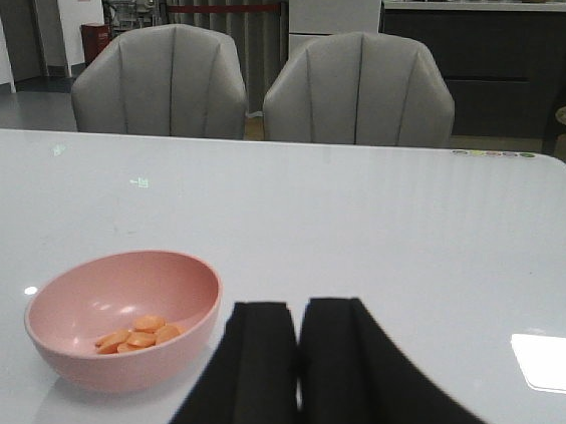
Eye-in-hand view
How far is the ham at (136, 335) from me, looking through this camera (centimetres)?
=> 38.6cm
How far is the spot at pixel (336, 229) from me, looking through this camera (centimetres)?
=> 60.3cm
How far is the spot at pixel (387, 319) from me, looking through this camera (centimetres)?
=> 44.0cm
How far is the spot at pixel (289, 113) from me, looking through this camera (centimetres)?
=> 126.4cm
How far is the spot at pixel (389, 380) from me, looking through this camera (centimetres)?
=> 8.5cm
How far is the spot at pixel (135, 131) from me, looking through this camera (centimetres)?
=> 142.4cm
